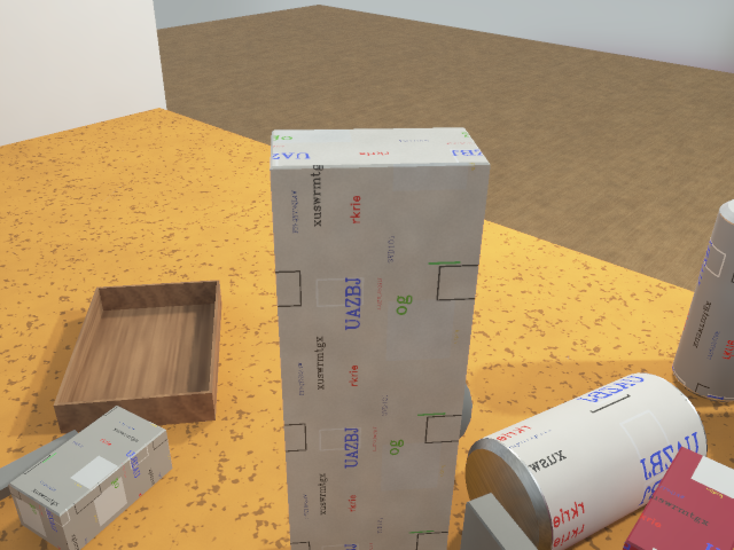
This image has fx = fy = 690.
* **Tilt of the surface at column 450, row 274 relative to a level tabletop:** 90 deg
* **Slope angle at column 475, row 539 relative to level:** 90 deg
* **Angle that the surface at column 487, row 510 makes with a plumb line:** 90 deg
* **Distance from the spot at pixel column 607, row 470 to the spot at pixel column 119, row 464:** 25 centimetres
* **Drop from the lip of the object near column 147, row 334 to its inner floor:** 2 centimetres
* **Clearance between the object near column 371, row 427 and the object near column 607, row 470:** 3 centimetres
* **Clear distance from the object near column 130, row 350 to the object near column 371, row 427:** 11 centimetres
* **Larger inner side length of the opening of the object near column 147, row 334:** 14 centimetres
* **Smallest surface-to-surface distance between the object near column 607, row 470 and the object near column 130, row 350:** 17 centimetres
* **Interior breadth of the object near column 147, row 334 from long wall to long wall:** 9 centimetres
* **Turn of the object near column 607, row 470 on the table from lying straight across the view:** 30 deg
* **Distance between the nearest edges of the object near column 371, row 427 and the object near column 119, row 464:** 9 centimetres
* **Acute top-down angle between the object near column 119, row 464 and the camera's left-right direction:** 60 deg
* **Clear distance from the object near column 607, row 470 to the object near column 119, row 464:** 17 centimetres
